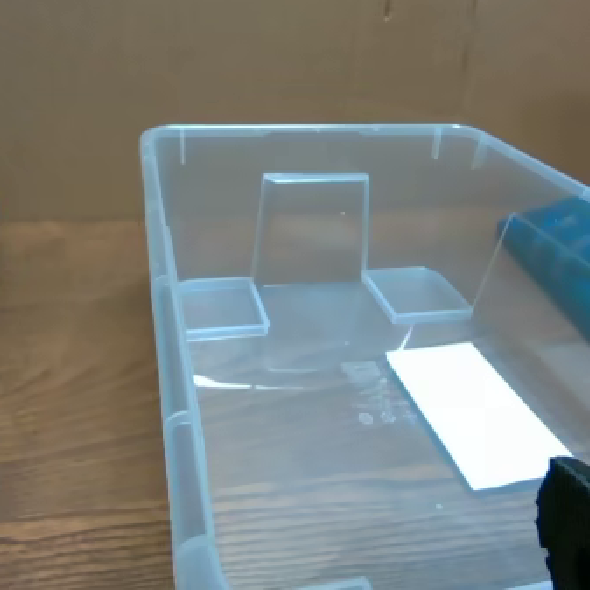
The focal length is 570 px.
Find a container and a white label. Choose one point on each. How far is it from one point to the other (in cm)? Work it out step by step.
Container: at (359, 245), depth ≈ 48.7 cm
White label: at (499, 443), depth ≈ 34.0 cm
Gap in the image plane ≈ 14.0 cm
Depth gap = 48.7 − 34.0 = 14.7 cm
Straight-line distance = √(gap in the image plane² + depth gap²) = √(14.0² + 14.7²) = 20.3 cm
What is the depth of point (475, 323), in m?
0.45
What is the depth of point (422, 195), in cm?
48.0
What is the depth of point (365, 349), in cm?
41.6
